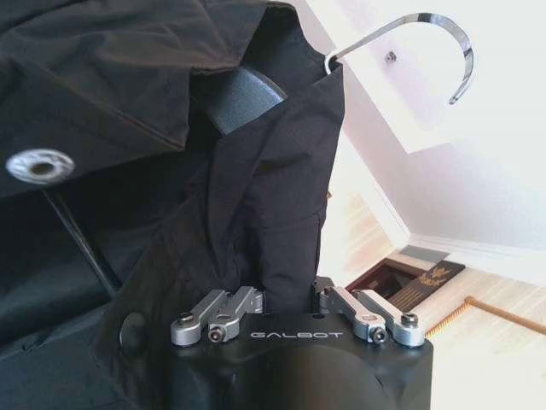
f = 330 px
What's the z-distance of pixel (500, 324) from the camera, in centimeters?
197.5cm.

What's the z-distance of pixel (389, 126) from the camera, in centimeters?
291.5cm.

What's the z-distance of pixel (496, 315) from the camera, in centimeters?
206.0cm.

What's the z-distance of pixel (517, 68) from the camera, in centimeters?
172.4cm.

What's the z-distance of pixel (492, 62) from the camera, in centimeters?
182.3cm.

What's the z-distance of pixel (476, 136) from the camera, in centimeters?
209.4cm.

